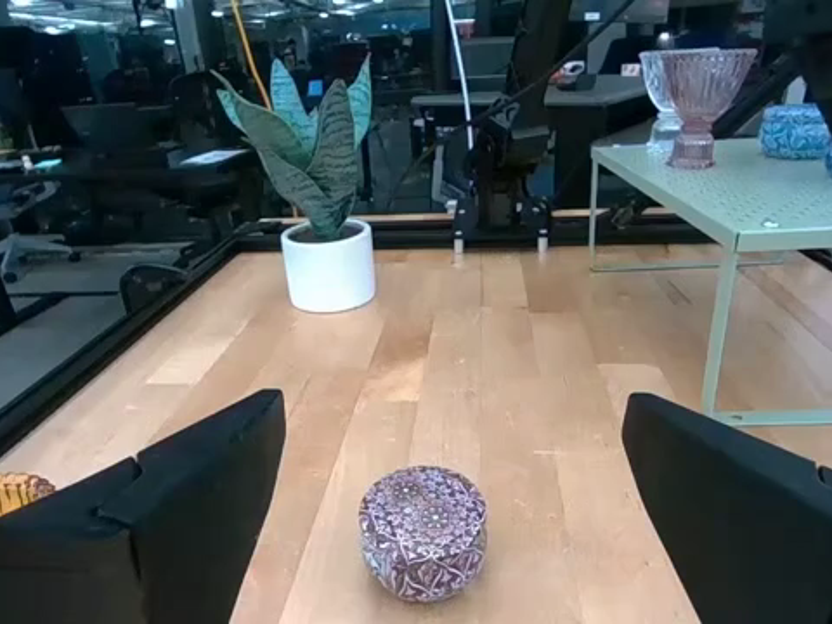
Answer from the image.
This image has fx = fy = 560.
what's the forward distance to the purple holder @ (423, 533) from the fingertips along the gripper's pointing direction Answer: About 11.7 centimeters along the axis.
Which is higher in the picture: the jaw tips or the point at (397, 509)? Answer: In the picture, the jaw tips appear higher than the point at (397, 509).
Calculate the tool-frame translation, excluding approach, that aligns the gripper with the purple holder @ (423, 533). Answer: You'd move 0.1 centimeters to the right and 12.9 centimeters down.
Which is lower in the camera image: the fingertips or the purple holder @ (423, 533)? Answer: In the camera image, the purple holder @ (423, 533) appears lower than the fingertips.
